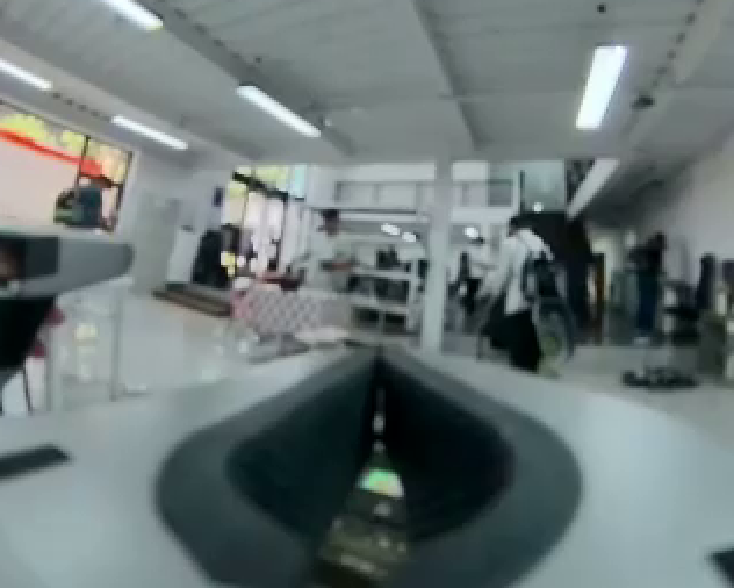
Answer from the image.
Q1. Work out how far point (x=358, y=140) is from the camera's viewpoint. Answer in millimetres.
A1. That's 4853 millimetres.

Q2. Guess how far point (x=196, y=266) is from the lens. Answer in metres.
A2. Maybe 7.122 metres.

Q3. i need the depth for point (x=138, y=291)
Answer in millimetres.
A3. It's 6117 millimetres away.

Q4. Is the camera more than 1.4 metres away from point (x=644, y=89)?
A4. Yes

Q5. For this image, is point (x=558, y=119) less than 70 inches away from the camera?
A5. No

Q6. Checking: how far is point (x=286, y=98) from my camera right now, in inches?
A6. Looks like 144.5 inches.

